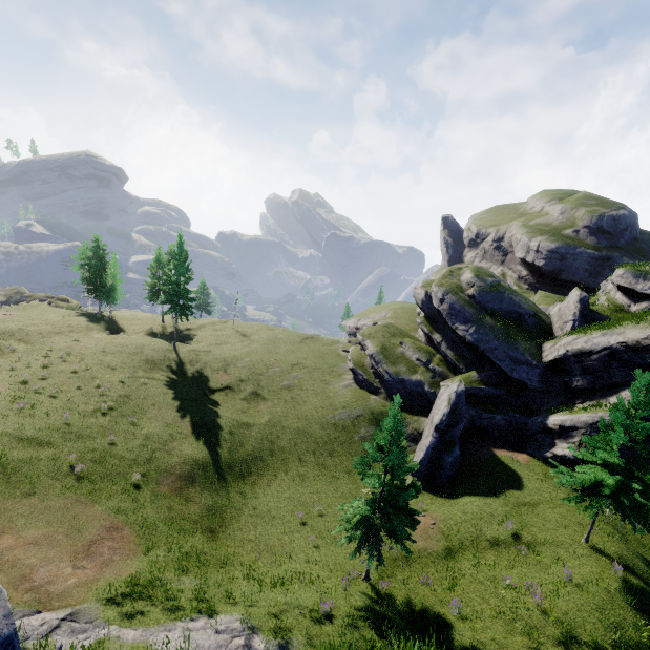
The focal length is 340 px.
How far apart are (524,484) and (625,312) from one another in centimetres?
1871

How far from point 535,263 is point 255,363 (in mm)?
43545

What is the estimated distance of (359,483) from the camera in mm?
28643

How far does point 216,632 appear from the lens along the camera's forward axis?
12769 mm

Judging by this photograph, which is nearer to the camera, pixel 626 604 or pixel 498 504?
pixel 626 604

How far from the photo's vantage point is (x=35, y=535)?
1576 cm

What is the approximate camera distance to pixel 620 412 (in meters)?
17.5

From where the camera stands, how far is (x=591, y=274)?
46638 millimetres

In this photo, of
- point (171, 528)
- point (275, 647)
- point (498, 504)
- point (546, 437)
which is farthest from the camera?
point (546, 437)

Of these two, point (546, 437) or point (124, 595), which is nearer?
point (124, 595)

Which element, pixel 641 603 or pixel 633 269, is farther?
pixel 633 269

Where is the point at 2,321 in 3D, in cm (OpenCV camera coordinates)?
(-4303, -35, 4538)

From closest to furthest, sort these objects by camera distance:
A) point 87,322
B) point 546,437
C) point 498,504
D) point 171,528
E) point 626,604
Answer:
1. point 626,604
2. point 171,528
3. point 498,504
4. point 546,437
5. point 87,322

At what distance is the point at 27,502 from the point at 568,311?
41235 mm

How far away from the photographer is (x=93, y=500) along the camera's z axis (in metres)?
19.7

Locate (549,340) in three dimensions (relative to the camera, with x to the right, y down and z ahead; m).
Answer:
(21.35, 1.54, 31.65)

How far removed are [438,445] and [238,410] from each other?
20.6m

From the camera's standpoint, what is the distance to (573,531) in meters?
20.3

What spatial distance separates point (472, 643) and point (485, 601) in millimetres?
2908

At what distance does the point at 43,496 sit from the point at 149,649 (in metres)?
12.1

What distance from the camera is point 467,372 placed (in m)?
35.2

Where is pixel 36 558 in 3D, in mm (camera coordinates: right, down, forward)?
(-12535, 10147, 14612)

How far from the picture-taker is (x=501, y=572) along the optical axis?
62.4ft
